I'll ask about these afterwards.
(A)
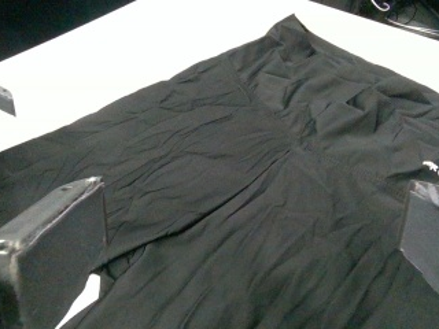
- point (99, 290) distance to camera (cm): 20.3
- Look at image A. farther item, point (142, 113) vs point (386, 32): point (386, 32)
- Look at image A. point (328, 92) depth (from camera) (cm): 29.5
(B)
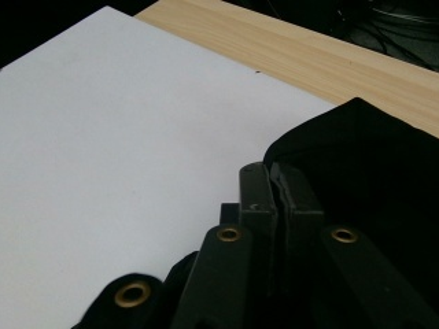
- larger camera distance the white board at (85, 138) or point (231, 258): white board at (85, 138)
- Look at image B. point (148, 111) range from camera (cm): 22.3
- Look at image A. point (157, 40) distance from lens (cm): 42.0
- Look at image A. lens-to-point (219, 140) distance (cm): 27.4
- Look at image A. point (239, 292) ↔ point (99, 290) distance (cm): 9.5
